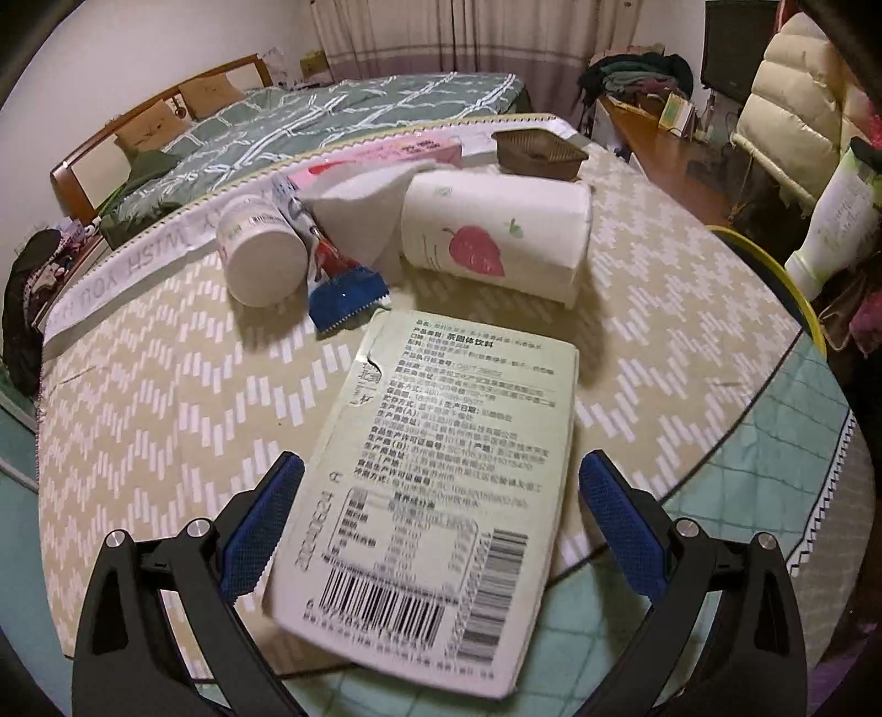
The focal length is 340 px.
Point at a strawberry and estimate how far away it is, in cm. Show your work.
Location: (477, 250)
Edge pixels: (468, 225), (479, 274)
Span in pixels = sqrt((479 - 468)**2 + (274 - 225)**2) = 50 px
Real span ~ 2.2 cm
Distance from the camera = focal length * real span / span in pixels = 340 * 2.2 / 50 = 15.0 cm
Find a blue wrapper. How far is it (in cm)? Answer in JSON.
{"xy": [344, 287], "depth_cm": 15.3}
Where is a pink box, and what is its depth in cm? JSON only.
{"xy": [386, 156], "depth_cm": 20.1}
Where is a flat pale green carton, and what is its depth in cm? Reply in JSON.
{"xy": [441, 480], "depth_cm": 9.0}
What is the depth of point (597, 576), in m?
0.09
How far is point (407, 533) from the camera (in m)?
0.08
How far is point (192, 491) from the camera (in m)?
0.12
